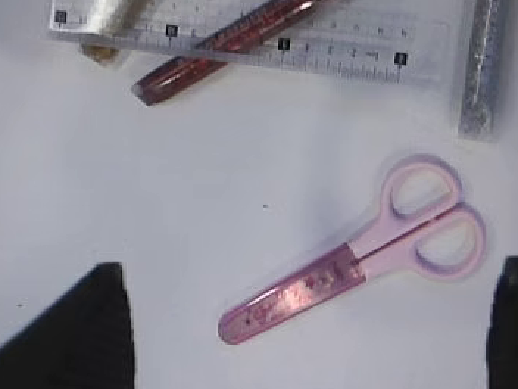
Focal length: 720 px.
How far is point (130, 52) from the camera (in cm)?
33.1
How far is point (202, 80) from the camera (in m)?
0.326
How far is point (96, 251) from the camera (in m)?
0.330
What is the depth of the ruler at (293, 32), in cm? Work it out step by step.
Real size ≈ 17.9 cm
Edge pixels: (51, 1), (453, 54)
Size in pixels = sqrt((453 - 51)^2 + (54 - 1)^2) = 405 px
Depth = focal length * real size / size in pixels = 720 * 17.9 / 405 = 31.8 cm
